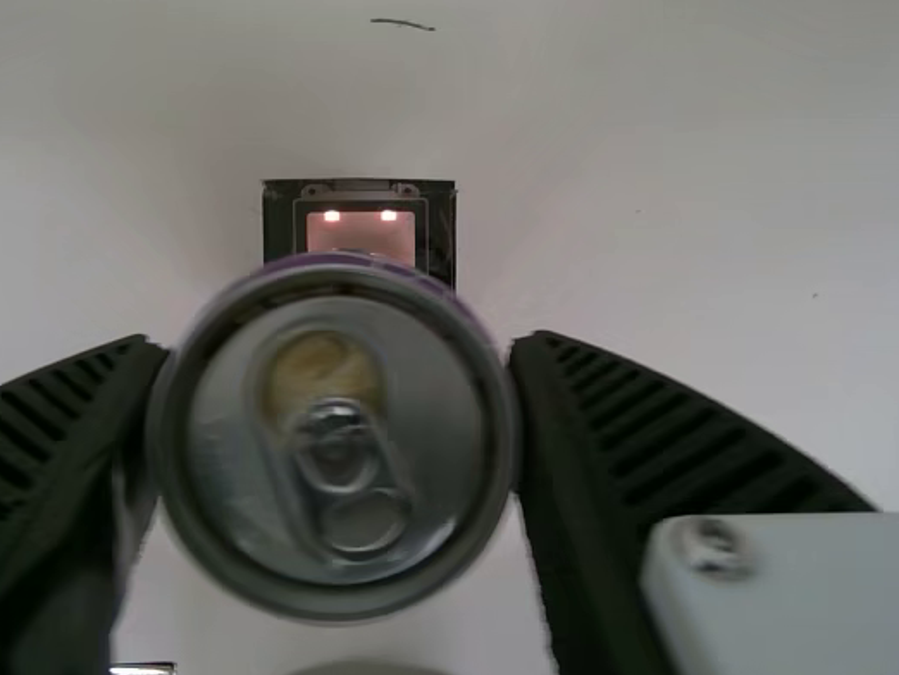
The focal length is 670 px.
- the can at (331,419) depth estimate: 4.1 inches
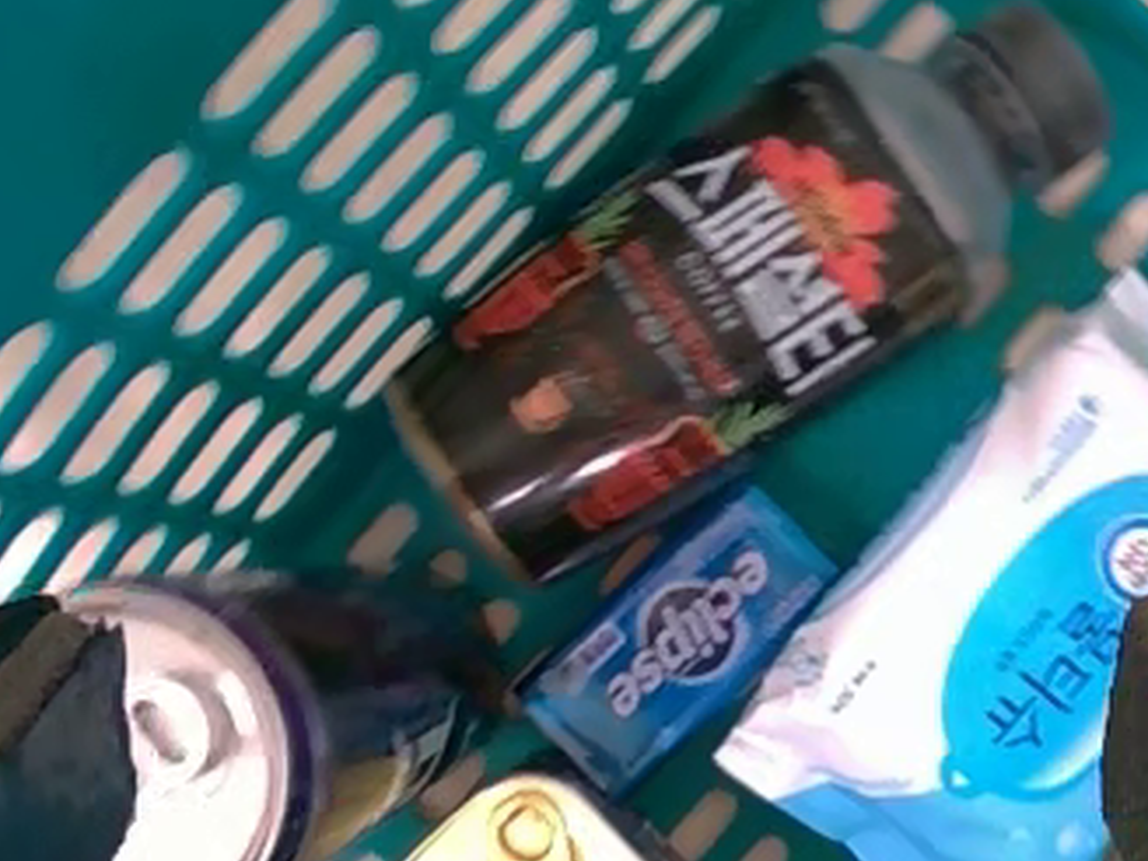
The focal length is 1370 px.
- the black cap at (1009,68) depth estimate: 11.2 inches
